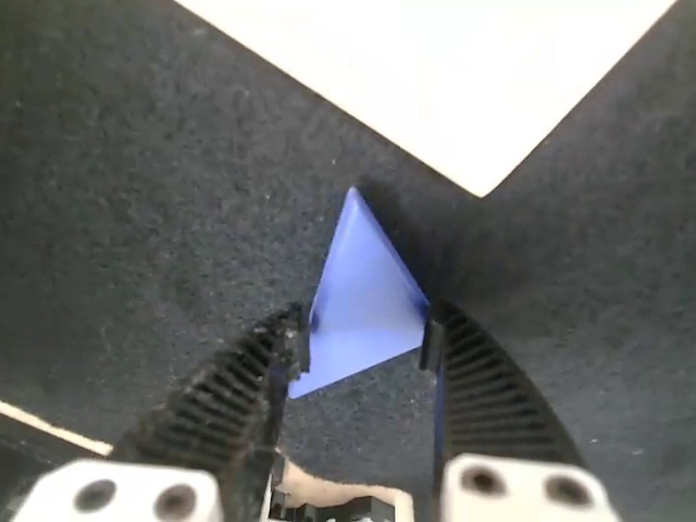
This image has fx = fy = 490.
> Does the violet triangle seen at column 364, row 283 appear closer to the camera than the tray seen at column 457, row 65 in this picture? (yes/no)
No.
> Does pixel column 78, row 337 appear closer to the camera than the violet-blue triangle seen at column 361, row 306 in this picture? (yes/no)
No.
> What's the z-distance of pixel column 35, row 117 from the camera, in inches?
4.2 inches.
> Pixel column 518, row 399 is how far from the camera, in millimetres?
94 millimetres.
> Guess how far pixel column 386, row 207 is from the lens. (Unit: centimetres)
11.6 centimetres.
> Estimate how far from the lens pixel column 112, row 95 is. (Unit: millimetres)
104 millimetres.
